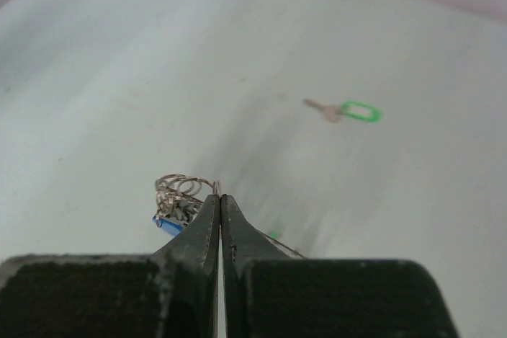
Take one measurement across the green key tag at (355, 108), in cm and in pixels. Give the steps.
True span ≈ 5.1 cm
Edge pixels: (341, 105), (380, 116)
Span in pixels = √((380 - 341)² + (116 - 105)²) = 41 px
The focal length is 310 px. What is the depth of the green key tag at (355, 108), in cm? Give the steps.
Depth = focal length × true span / span in pixels = 310 × 5.1 / 41 = 38.6 cm
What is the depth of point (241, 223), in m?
0.105
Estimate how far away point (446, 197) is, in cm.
34.5
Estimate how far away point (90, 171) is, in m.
0.400
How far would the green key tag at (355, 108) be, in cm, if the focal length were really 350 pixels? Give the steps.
Depth = focal length × true span / span in pixels = 350 × 5.1 / 41 = 43.5 cm
